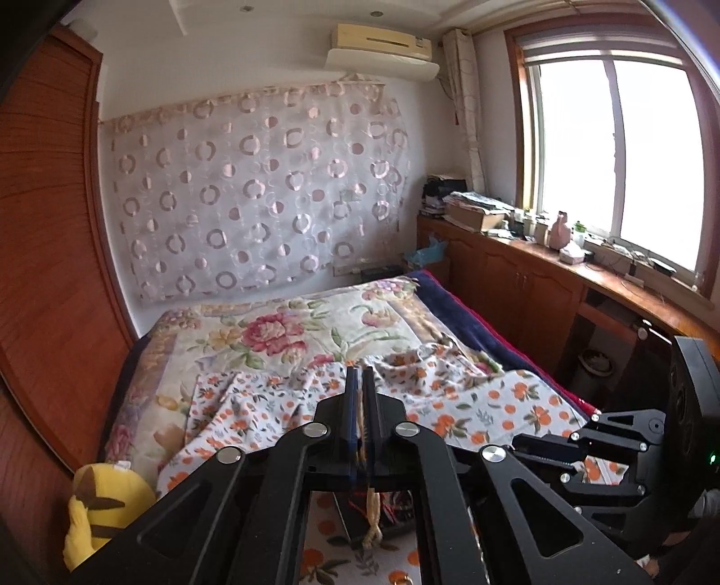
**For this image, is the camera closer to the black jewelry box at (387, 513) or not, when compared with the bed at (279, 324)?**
Yes.

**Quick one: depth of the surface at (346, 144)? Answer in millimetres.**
The camera is 1780 mm from the surface at (346, 144).

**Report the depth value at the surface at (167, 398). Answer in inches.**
26.9 in or so.

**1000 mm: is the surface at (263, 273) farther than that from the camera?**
Yes.

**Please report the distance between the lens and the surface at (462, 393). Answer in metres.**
0.441 m or so.

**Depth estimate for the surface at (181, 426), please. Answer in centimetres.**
Roughly 61.4 cm.

